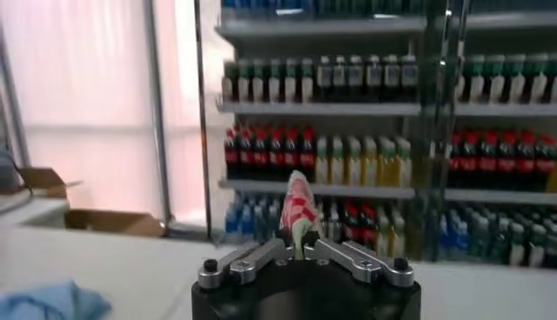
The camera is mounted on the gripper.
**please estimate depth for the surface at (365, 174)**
49.3 in.

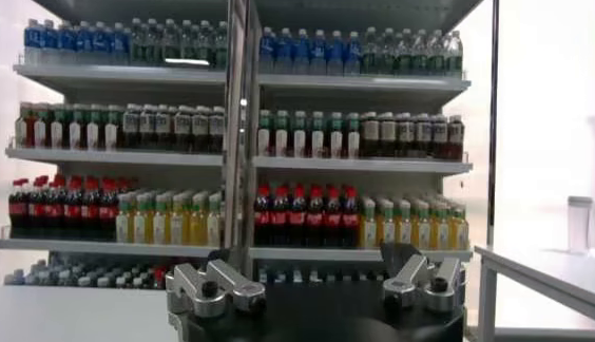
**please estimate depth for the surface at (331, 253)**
52.5 in.

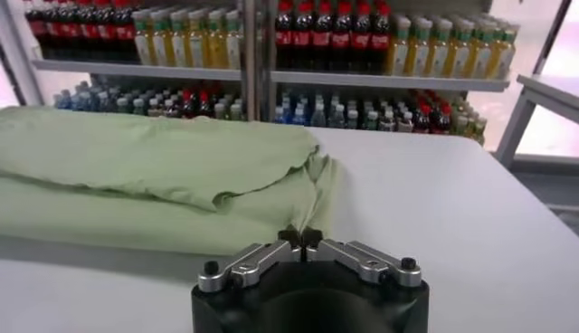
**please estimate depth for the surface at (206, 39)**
44.3 in.

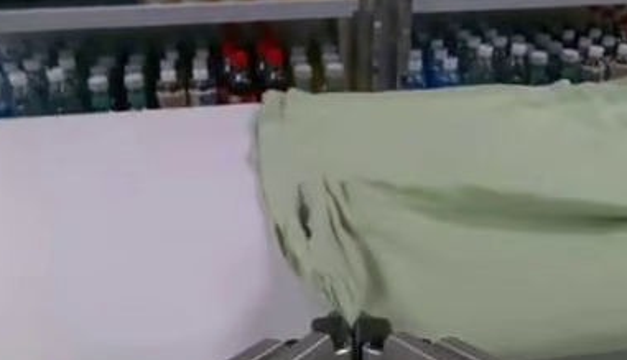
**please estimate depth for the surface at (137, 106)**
45.1 in.

